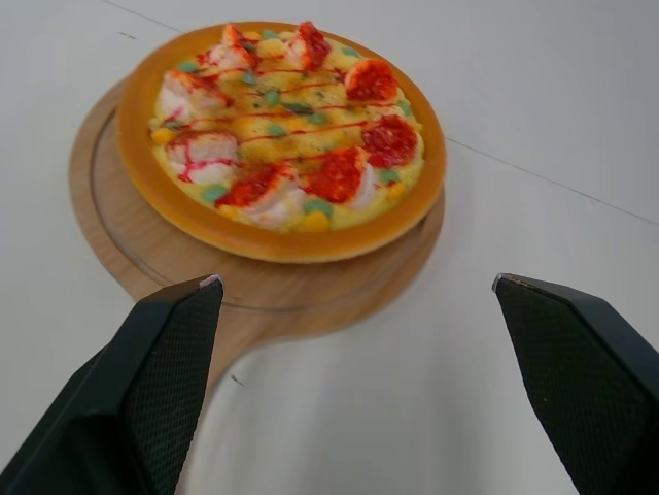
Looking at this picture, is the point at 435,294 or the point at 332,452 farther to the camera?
the point at 435,294

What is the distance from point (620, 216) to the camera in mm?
264

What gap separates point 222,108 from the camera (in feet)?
0.646

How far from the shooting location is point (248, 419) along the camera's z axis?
155 mm

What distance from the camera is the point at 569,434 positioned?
7.4 cm

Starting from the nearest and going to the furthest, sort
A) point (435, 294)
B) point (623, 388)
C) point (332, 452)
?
point (623, 388) < point (332, 452) < point (435, 294)

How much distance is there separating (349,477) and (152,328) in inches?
4.70

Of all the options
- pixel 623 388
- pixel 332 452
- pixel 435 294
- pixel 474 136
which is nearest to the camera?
pixel 623 388

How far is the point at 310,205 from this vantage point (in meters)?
0.176

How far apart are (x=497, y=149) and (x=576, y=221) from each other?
0.066 metres

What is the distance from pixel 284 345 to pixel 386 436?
56 mm

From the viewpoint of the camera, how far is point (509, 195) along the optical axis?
248 millimetres

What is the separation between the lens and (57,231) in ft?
0.566

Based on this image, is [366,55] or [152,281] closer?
[152,281]

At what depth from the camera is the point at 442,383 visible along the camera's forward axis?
178 millimetres

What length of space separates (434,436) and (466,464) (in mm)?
16

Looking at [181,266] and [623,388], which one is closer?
[623,388]

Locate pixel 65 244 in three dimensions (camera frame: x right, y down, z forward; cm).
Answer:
(-11.3, -0.1, 17.0)

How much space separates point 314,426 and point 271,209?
0.088 metres

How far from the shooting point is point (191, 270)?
0.172 metres

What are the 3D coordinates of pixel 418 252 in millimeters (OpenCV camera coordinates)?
(44, 2, 204)

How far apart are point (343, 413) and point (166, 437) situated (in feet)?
0.355

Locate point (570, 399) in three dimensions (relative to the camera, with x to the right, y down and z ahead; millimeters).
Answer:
(44, 28, 73)
